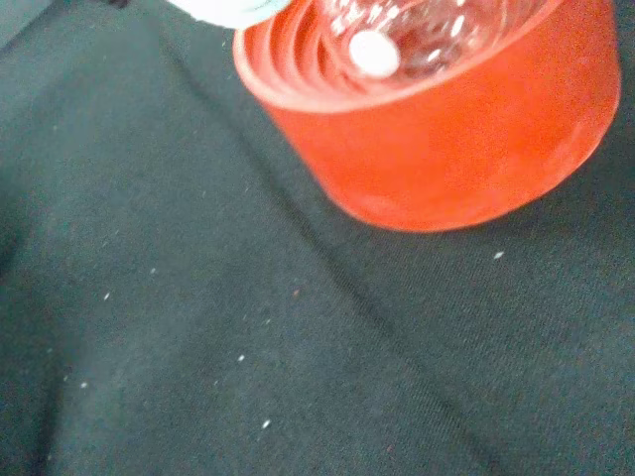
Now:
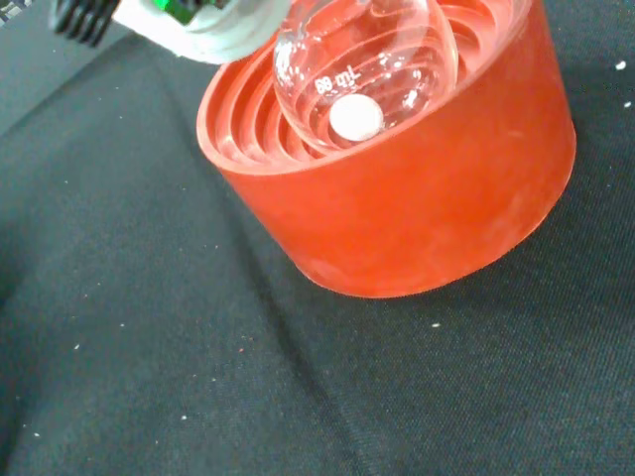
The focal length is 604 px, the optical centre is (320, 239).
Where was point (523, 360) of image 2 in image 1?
[594, 283]
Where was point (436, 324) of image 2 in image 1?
[498, 254]
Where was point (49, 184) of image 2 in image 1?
[35, 130]
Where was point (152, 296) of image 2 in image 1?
[181, 241]
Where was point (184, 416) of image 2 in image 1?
[241, 357]
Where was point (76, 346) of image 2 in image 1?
[106, 295]
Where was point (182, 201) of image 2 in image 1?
[195, 143]
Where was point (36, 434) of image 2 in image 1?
[83, 384]
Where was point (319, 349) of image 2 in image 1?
[378, 284]
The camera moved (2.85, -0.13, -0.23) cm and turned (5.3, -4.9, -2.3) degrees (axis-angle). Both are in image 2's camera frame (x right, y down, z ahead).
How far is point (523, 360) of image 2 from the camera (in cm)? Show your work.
In image 1: (594, 283)
Lens distortion: small
With the camera's turn undone = (594, 283) rotated by (-5.3, 4.9, 2.3) degrees = (660, 356)
Disparity in x = 660 - 523 = 137 px
Pixels from centre = 660 - 320 = 340 px
Depth = (focal length * move right - pixels from centre * move ahead) / disparity = (604 * 2.85 - 340 * (-0.23)) / 137 = (1721.4 - (-78.2)) / 137 = 1799.6 / 137 = 13.1 cm
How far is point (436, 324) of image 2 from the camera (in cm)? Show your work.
In image 1: (498, 254)
Lens distortion: small
With the camera's turn undone = (498, 254) rotated by (-5.3, 4.9, 2.3) degrees = (555, 320)
Disparity in x = 555 - 436 = 119 px
Pixels from centre = 555 - 320 = 235 px
Depth = (focal length * move right - pixels from centre * move ahead) / disparity = (604 * 2.85 - 235 * (-0.23)) / 119 = (1721.4 - (-54.05)) / 119 = 1775.45 / 119 = 14.9 cm
